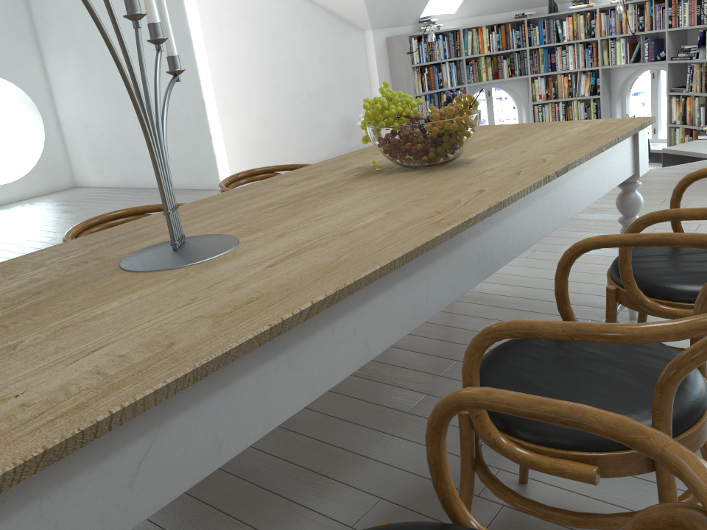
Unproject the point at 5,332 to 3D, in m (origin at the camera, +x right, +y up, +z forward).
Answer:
(-0.60, -0.11, 1.13)

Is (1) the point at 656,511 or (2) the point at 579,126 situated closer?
(1) the point at 656,511

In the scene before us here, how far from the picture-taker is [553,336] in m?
1.06

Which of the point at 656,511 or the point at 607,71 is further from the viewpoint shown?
the point at 607,71

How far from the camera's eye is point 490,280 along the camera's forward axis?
129 inches

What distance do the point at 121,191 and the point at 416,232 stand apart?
7293 millimetres

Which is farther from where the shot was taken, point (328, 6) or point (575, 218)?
point (328, 6)

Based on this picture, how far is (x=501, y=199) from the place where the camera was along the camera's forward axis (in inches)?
60.1

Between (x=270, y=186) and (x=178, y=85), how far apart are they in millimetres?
5340

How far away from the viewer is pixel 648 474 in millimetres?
1748

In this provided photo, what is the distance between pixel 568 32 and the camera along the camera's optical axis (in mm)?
8703

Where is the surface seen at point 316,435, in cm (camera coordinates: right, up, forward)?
(-12, -56, 216)

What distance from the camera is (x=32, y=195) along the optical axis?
863cm

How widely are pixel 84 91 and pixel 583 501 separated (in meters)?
8.09

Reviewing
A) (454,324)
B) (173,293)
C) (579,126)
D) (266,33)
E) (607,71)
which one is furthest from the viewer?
(607,71)

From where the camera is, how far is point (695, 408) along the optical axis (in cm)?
119

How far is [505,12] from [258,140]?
14.2 feet

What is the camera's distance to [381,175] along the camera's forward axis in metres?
2.04

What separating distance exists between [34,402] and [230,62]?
21.0ft

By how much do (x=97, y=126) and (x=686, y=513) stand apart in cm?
859

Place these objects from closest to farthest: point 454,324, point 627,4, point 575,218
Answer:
point 454,324, point 575,218, point 627,4

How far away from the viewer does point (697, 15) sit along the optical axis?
7.26m

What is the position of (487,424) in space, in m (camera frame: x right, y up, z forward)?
(0.25, -0.29, 1.22)
